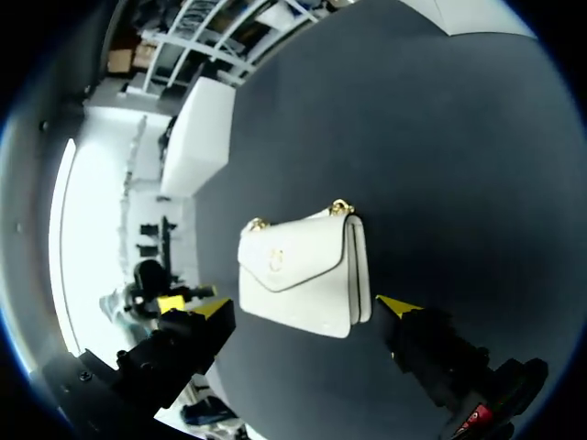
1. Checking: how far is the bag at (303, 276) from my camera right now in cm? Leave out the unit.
21.3
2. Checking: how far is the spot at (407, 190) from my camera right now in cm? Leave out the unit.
19.4
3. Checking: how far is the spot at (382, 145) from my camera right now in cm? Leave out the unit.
21.4
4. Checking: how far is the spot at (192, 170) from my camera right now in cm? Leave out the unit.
49.3
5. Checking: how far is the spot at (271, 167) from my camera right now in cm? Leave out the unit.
35.5
